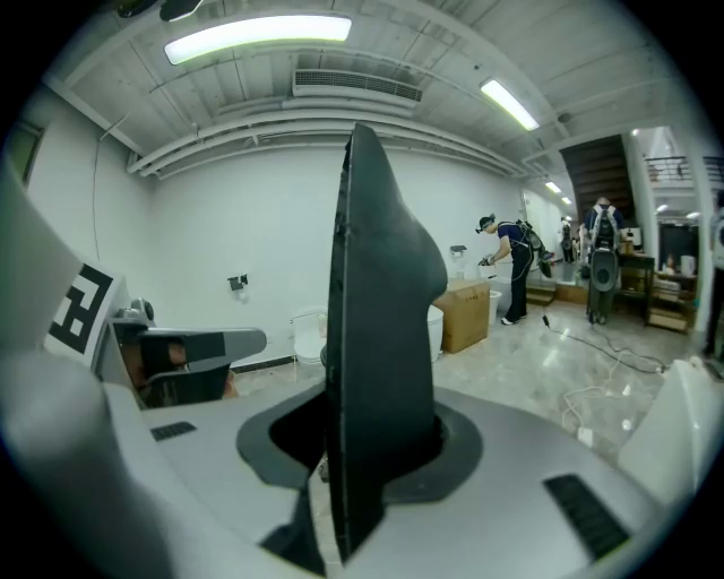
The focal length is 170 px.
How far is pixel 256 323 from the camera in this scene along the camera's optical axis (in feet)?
5.397

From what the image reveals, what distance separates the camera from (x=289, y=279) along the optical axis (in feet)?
5.629

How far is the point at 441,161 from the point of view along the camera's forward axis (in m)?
2.116

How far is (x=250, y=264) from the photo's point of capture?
1562 mm

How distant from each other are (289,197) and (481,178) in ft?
10.571

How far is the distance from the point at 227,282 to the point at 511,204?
5.113 m

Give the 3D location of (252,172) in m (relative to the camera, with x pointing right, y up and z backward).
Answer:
(-1.202, 1.279, -1.425)

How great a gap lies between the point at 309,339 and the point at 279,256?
0.932 m

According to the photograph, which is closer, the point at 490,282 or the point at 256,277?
the point at 256,277

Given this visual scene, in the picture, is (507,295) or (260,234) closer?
(260,234)

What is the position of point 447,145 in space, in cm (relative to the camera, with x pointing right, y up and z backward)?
(113.4, 199.6, -177.6)

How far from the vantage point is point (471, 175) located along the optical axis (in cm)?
232.6

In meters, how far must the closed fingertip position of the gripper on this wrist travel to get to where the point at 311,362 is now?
1.124

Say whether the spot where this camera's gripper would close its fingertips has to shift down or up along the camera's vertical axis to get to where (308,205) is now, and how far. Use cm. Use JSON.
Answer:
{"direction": "up", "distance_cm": 97.9}

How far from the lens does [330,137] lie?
5.188 ft

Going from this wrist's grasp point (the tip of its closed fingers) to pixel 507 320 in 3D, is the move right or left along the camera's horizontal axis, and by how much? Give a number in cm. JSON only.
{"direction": "right", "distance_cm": 183.6}

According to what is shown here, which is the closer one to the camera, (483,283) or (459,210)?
(483,283)

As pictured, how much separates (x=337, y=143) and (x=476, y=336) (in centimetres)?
267.4

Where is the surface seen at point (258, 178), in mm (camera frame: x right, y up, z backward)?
(-1135, 1211, -1459)

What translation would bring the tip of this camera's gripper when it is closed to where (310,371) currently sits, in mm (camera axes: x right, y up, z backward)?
(-380, -526, -1024)

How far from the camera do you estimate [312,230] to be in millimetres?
1731

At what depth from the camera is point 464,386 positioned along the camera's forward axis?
109.5 centimetres

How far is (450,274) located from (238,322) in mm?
2812

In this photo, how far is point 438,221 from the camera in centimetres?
219.1

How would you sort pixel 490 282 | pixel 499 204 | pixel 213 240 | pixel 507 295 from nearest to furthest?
pixel 213 240
pixel 507 295
pixel 490 282
pixel 499 204

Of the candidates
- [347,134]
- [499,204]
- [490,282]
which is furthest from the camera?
[499,204]

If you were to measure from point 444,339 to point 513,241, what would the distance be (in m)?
1.405
